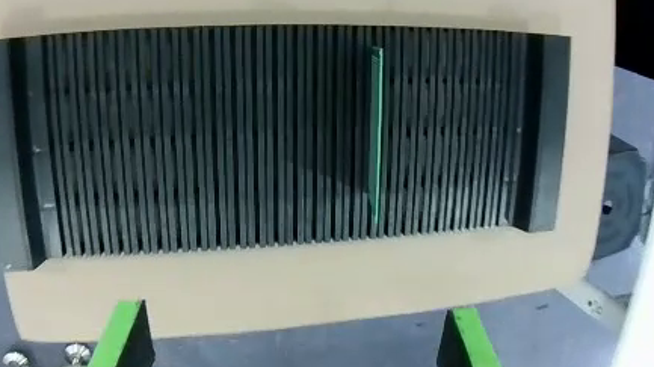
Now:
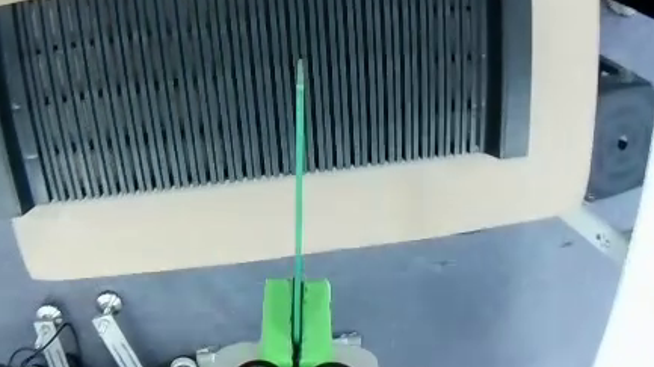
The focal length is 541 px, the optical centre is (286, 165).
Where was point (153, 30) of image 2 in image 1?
[195, 80]
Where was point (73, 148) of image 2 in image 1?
[95, 200]
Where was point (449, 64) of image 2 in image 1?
[486, 136]
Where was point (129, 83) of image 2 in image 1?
[164, 134]
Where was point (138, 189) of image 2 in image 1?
[161, 248]
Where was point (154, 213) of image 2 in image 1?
[174, 276]
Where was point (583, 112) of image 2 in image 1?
[601, 184]
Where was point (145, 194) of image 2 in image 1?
[169, 254]
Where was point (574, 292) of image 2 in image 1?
[548, 355]
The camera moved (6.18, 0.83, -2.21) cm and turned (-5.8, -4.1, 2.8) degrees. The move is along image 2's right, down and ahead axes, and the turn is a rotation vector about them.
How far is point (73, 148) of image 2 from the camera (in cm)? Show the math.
Same point in image 1: (95, 200)
Lens distortion: too large to triangulate
Depth by eye ≈ 43.7 cm
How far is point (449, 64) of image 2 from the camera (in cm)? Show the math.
Same point in image 1: (486, 136)
Lens distortion: too large to triangulate
Depth by eye ≈ 45.4 cm
